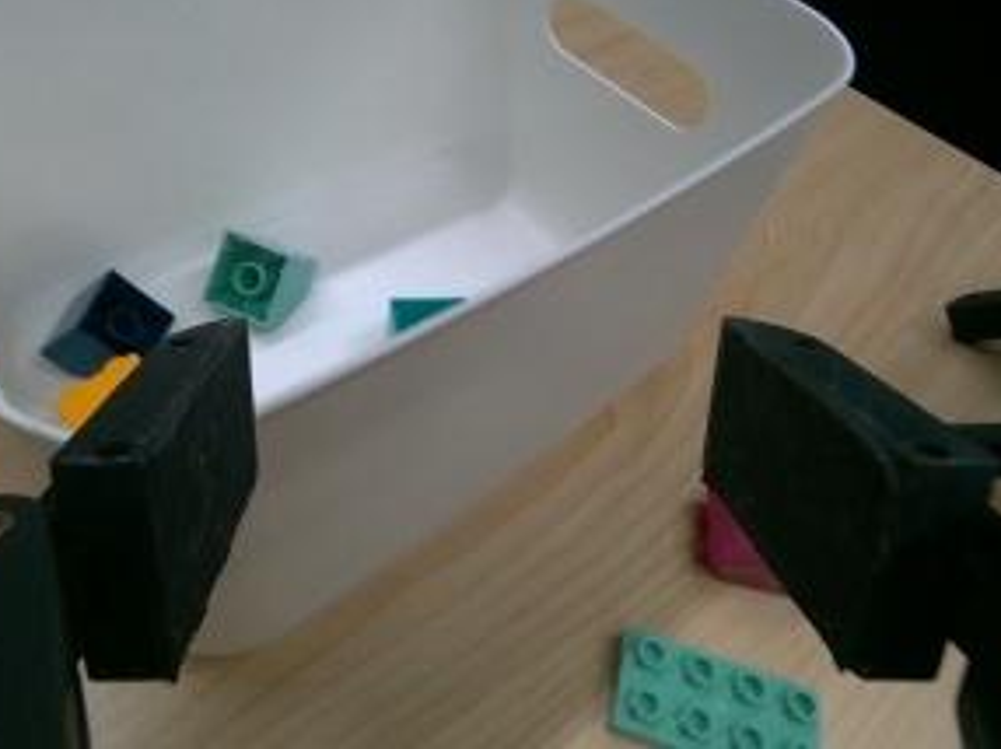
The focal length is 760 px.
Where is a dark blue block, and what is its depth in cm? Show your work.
Location: (117, 320)
Edges: (77, 376), (139, 291)
Size in pixels = sqrt((139 - 77)^2 + (376 - 291)^2) = 105 px
Physical size: about 3.9 cm
Distance from the camera = focal length * physical size / size in pixels = 760 * 3.9 / 105 = 28.2 cm
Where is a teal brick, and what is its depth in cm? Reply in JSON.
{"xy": [694, 701], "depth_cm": 23.6}
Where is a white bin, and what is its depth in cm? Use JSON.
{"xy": [117, 85], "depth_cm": 26.5}
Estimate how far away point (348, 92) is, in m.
0.336
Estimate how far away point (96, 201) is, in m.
0.289
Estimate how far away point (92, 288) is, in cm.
28.2
